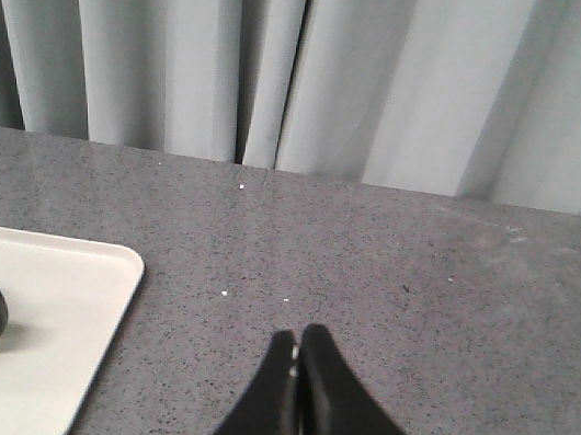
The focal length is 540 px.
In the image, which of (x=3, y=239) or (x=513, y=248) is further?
(x=513, y=248)

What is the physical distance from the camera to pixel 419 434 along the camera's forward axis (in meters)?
0.41

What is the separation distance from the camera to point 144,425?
38.8 cm

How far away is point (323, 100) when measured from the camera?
63.7 cm

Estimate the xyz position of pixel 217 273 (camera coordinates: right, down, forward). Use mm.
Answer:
(-71, 54, 525)

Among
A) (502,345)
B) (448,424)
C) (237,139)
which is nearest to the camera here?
(448,424)

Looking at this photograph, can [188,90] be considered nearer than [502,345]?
No

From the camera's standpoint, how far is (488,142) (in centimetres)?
65.8

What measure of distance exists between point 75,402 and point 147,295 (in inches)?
4.71

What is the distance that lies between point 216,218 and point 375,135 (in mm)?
243

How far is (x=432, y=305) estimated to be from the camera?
525 millimetres

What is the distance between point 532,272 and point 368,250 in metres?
0.18

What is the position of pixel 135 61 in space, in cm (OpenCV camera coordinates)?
(-18.7, -18.7, 65.8)

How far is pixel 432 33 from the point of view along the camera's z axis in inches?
24.02

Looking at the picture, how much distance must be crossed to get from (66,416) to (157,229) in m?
0.23

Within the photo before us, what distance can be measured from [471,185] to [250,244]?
12.44 inches

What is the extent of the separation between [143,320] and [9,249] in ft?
0.52

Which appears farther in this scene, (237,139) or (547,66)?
(237,139)

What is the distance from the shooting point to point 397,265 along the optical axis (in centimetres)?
56.9

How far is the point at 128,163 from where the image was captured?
0.66 m

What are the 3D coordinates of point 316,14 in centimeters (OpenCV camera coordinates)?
(2.8, -21.7, 58.2)

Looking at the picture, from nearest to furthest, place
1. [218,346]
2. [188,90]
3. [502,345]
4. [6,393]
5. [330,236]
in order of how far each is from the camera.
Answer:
[6,393] < [218,346] < [502,345] < [330,236] < [188,90]

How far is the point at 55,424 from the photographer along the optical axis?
377 millimetres
